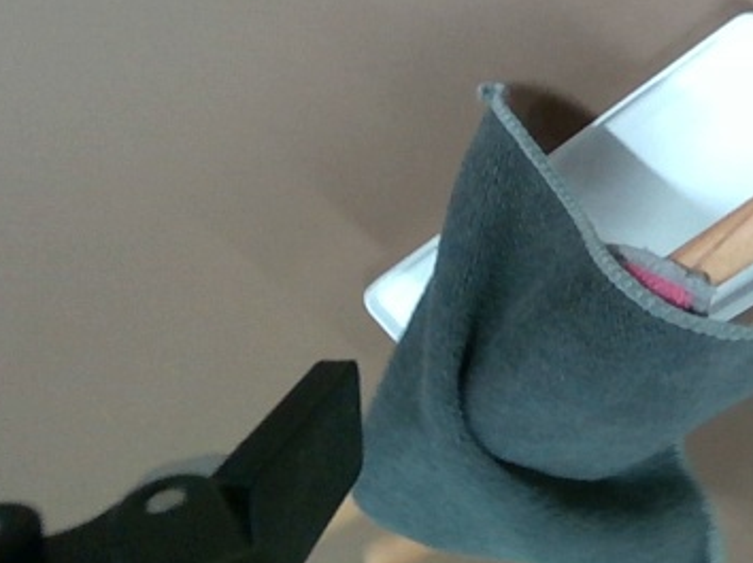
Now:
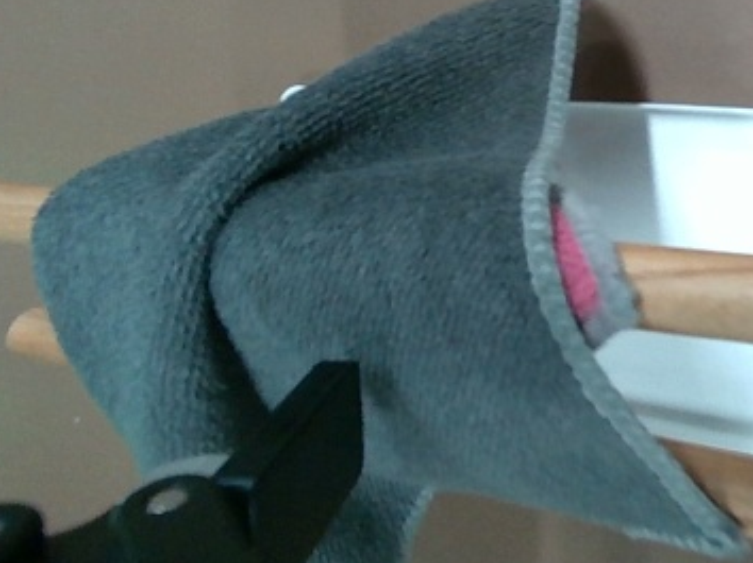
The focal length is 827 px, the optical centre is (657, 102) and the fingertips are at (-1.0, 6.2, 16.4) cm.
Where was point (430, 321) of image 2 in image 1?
[618, 371]
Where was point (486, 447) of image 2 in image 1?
[694, 399]
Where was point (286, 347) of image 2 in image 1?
[554, 443]
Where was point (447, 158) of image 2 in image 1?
[541, 281]
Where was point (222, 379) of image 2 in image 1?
[535, 485]
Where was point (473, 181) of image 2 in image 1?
[573, 287]
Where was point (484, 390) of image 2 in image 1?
[672, 377]
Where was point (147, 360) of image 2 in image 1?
[493, 510]
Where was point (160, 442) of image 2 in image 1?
[539, 543]
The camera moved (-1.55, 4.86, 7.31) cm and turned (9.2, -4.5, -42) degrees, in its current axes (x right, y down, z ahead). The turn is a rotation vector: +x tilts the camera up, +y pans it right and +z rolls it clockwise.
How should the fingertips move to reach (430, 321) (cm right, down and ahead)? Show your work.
Same point in image 1: (618, 371)
Lens distortion: small
Corrected for the turn = (618, 371) rotated by (-9.2, 4.5, 42) degrees = (450, 432)
Shift in y = 432 - 321 = 111 px
Pixels from centre = 432 - 102 = 330 px
Depth = (focal length × move down - pixels from centre × move ahead) / shift = (827 × 4.86 - 330 × 7.31) / 111 = (4019.22 - 2412.3) / 111 = 1606.92 / 111 = 14.5 cm
Right of the camera = (x - centre x) × depth / focal length = (430 - 657) × 14.5 / 827 = -4.0 cm
Down from the camera = (y - centre y) × depth / focal length = (321 - 102) × 14.5 / 827 = 3.8 cm
From the fingertips = (right, down, depth) - fingertips = (-4.0, 3.8, 14.5) - (-1.0, 6.2, 16.4) = (-3.0, -2.4, -1.9) cm
Between the fingers? no
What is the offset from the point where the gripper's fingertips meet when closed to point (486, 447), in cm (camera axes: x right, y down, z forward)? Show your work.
Same point in image 1: (694, 399)
Lens distortion: small
Corrected for the turn = (694, 399) rotated by (-9.2, 4.5, 42) degrees = (487, 513)
Shift in y = 513 - 447 = 66 px
Pixels from centre = 513 - 102 = 411 px
Depth = (focal length × move down - pixels from centre × move ahead) / shift = (827 × 4.86 - 411 × 7.31) / 66 = (4019.22 - 3004.41) / 66 = 1014.81 / 66 = 15.4 cm
Right of the camera = (x - centre x) × depth / focal length = (486 - 657) × 15.4 / 827 = -3.2 cm
Down from the camera = (y - centre y) × depth / focal length = (447 - 102) × 15.4 / 827 = 6.4 cm
From the fingertips = (right, down, depth) - fingertips = (-3.2, 6.4, 15.4) - (-1.0, 6.2, 16.4) = (-2.2, 0.2, -1.0) cm
Between the fingers? maybe
